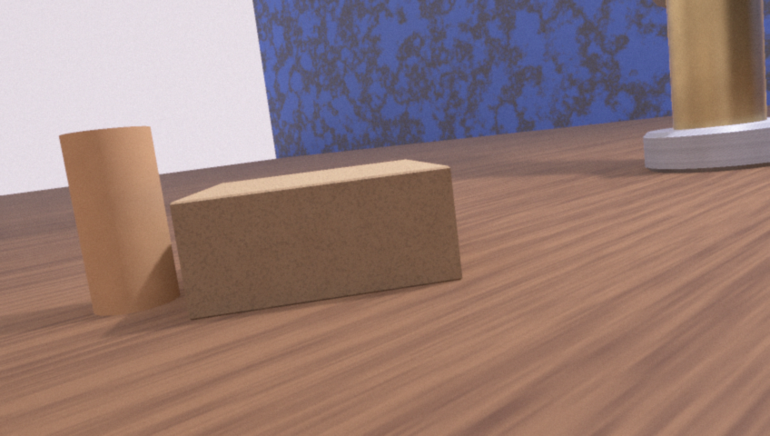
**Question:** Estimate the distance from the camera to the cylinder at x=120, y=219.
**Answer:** 243 millimetres

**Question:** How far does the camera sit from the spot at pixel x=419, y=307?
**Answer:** 204 millimetres

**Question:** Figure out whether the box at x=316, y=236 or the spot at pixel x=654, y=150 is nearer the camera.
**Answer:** the box at x=316, y=236

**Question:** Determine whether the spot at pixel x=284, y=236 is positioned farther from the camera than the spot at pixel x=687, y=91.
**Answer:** no

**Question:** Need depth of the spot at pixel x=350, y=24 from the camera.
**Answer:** 4117 millimetres

